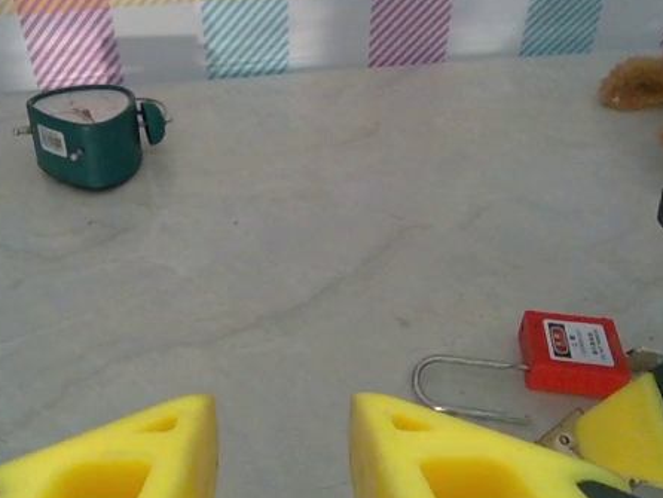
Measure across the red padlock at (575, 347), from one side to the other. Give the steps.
Real span: about 4.1 cm
Opposite edges: (571, 394), (578, 317)
Apparent span = sqrt((578 - 571)^2 + (394 - 317)^2) = 77 px
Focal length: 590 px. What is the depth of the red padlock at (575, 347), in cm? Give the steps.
Distance = focal length * real span / apparent span = 590 * 4.1 / 77 = 31.4 cm
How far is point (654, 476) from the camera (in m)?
0.178
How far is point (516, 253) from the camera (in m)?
0.383
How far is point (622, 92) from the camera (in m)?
0.528
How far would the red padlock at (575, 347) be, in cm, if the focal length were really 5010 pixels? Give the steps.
Distance = focal length * real span / apparent span = 5010 * 4.1 / 77 = 266.8 cm
